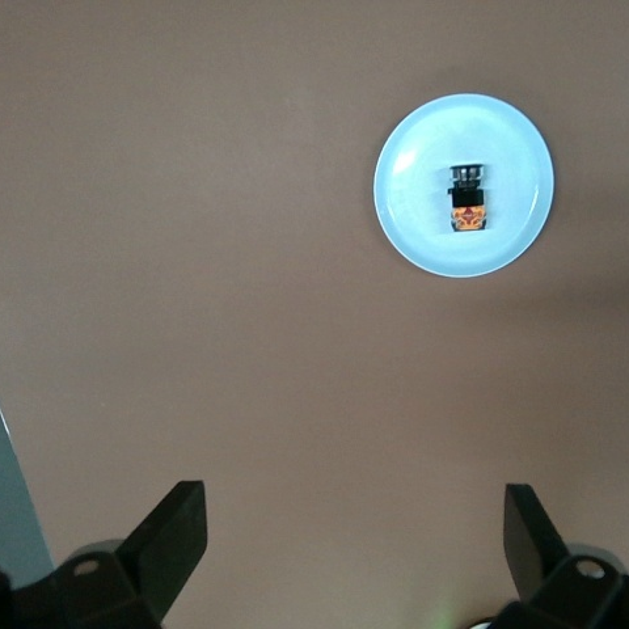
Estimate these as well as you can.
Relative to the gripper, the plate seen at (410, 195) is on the right.
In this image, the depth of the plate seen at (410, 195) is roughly five hundred forty-seven millimetres.
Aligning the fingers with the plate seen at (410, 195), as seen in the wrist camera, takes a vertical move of one hundred sixty-two millimetres up.
